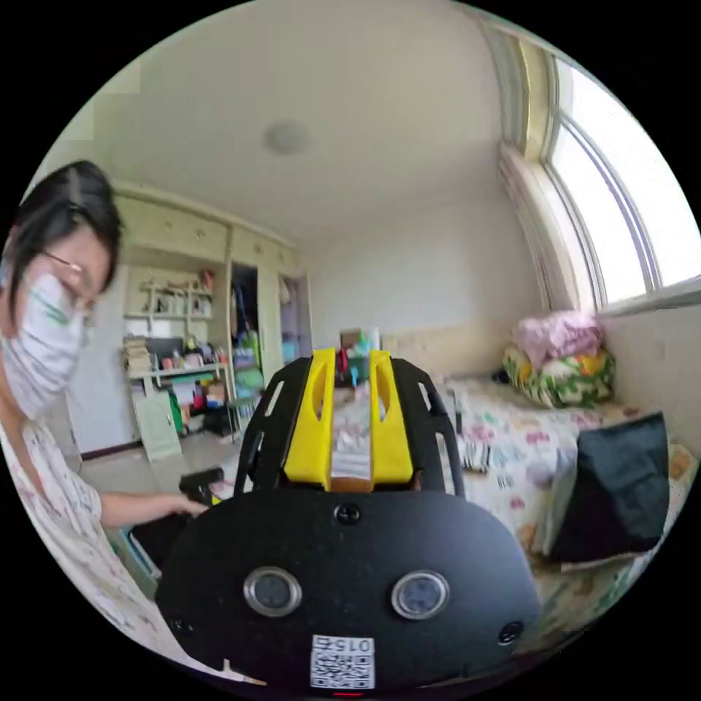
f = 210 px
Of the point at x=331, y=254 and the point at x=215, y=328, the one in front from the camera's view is the point at x=215, y=328.
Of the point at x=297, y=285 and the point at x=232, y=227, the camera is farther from the point at x=297, y=285.
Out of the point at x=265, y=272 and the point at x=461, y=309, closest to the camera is the point at x=461, y=309.
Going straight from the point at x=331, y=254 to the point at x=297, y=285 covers 1.0 meters.
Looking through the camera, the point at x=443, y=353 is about 2.8 meters away.
